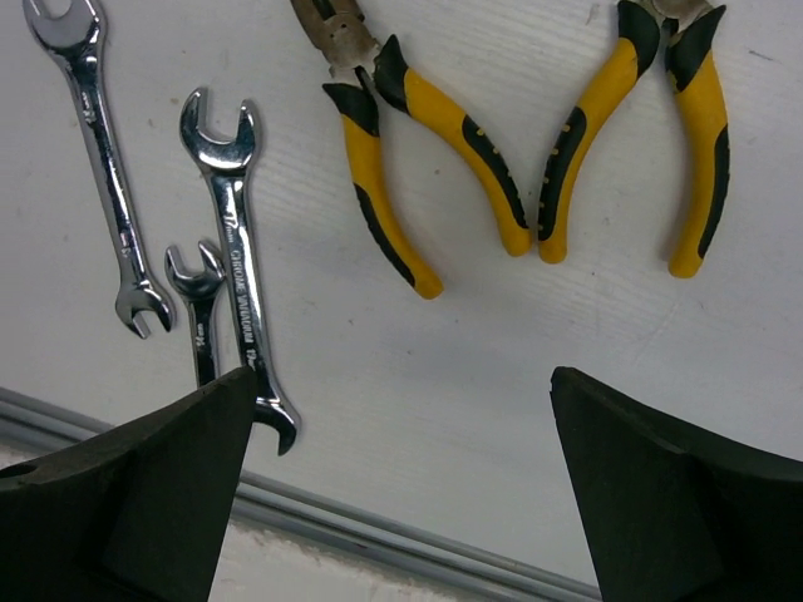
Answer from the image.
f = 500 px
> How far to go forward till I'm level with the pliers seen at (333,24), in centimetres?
The pliers seen at (333,24) is 11.5 centimetres ahead.
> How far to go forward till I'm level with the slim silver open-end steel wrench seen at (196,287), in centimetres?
The slim silver open-end steel wrench seen at (196,287) is 8.3 centimetres ahead.
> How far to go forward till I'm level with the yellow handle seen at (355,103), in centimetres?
The yellow handle seen at (355,103) is 10.0 centimetres ahead.
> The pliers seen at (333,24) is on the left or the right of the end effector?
The pliers seen at (333,24)? left.
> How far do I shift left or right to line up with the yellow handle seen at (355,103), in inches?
0.7 inches left to line up with the yellow handle seen at (355,103).
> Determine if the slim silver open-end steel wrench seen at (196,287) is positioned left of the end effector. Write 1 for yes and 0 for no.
1
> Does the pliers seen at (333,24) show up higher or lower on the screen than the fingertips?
In the image, the pliers seen at (333,24) appears higher than the fingertips.
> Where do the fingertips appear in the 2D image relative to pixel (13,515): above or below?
The fingertips appear above pixel (13,515) in the 2D image.
